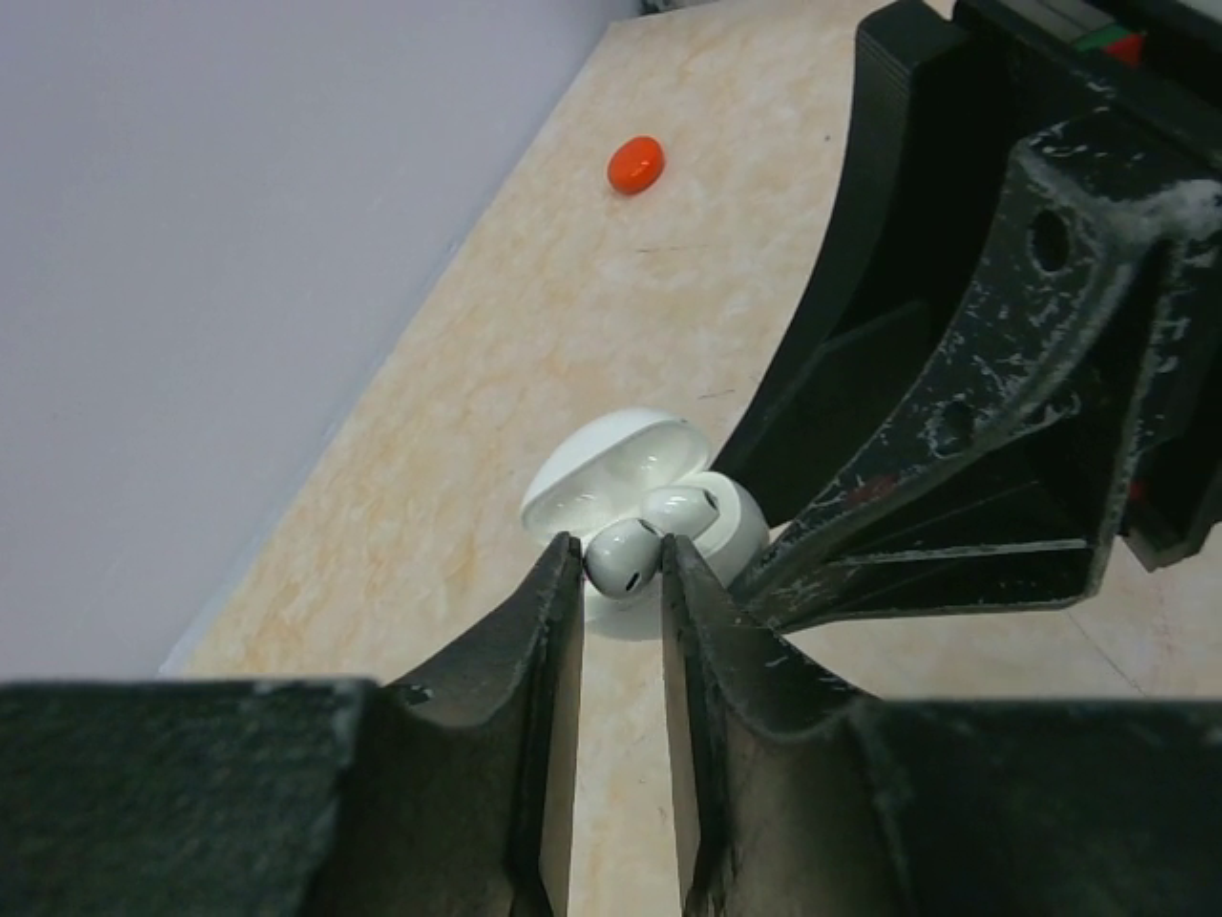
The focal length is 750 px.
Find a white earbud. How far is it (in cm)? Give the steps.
Location: (625, 553)
Endpoints: (595, 585), (651, 528)
Apparent size = √((651 - 595)² + (585 - 528)²) = 80 px
Physical size ≈ 1.6 cm
Distance from the camera = focal length · physical size / apparent size = 750 · 1.6 / 80 = 15.0 cm
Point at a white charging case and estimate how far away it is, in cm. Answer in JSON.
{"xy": [634, 449], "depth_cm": 15.6}
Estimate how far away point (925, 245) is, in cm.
13.4
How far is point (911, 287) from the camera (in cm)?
14.1
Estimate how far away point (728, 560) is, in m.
0.153
